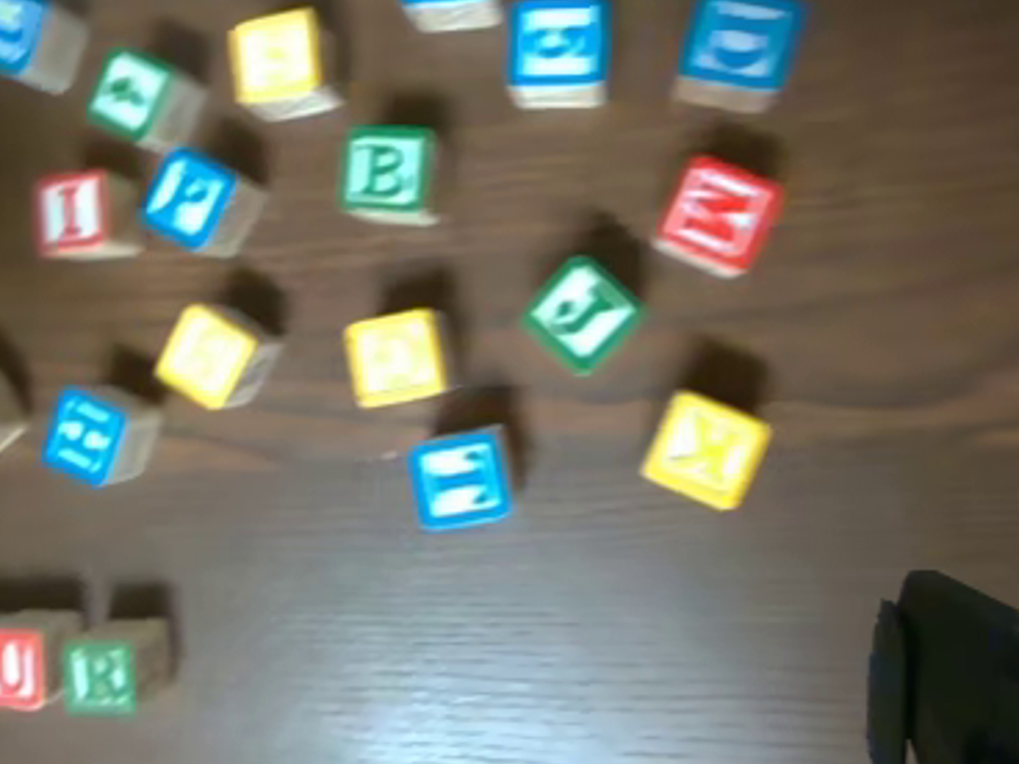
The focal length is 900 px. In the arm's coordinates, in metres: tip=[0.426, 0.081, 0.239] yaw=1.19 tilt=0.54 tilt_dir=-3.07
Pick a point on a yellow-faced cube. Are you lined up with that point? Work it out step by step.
Yellow-faced cube: pixel (397, 364)
Spot straight below the gripper: (575, 476)
Offset right in the image ≈ -0.059 m
Offset up in the image ≈ 0.041 m
Image right, in the arm's axes = (cos(yaw), sin(yaw)) = (cos(1.19), sin(1.19)) = (0.372, 0.928)
Image up, in the arm's axes = (-sin(yaw), cos(yaw)) = (-0.928, 0.372)
Move = offset right × image right + offset up × image up = -0.059 × (0.372, 0.928) + 0.041 × (-0.928, 0.372) = (-0.060, -0.040) m
Target = tip + move = (0.426, 0.081) + (-0.060, -0.040) = (0.366, 0.041) m
Distance to move = √((-0.060)² + (-0.040)²) = 0.072 m
Lined up (within 0.02 m)? 0.072 ≥ 0.02, so no
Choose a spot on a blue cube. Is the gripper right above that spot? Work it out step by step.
Blue cube: pixel (458, 463)
Spot straight below the gripper: (575, 476)
Offset right in the image ≈ -0.037 m
Offset up in the image ≈ 0.006 m
Image right, in the arm's axes = (cos(yaw), sin(yaw)) = (cos(1.19), sin(1.19)) = (0.372, 0.928)
Image up, in the arm's axes = (-sin(yaw), cos(yaw)) = (-0.928, 0.372)
Move = offset right × image right + offset up × image up = -0.037 × (0.372, 0.928) + 0.006 × (-0.928, 0.372) = (-0.019, -0.032) m
Target = tip + move = (0.426, 0.081) + (-0.019, -0.032) = (0.407, 0.049) m
Distance to move = √((-0.019)² + (-0.032)²) = 0.037 m
Lined up (within 0.02 m)? 0.037 ≥ 0.02, so no
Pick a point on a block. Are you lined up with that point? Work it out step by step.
Block: pixel (710, 438)
Spot straight below the gripper: (575, 476)
Offset right in the image ≈ 0.046 m
Offset up in the image ≈ 0.016 m
Image right, in the arm's axes = (cos(yaw), sin(yaw)) = (cos(1.19), sin(1.19)) = (0.372, 0.928)
Image up, in the arm's axes = (-sin(yaw), cos(yaw)) = (-0.928, 0.372)
Move = offset right × image right + offset up × image up = 0.046 × (0.372, 0.928) + 0.016 × (-0.928, 0.372) = (0.002, 0.049) m
Target = tip + move = (0.426, 0.081) + (0.002, 0.049) = (0.428, 0.130) m
Distance to move = √(0.002² + 0.049²) = 0.049 m
Lined up (within 0.02 m)? 0.049 ≥ 0.02, so no
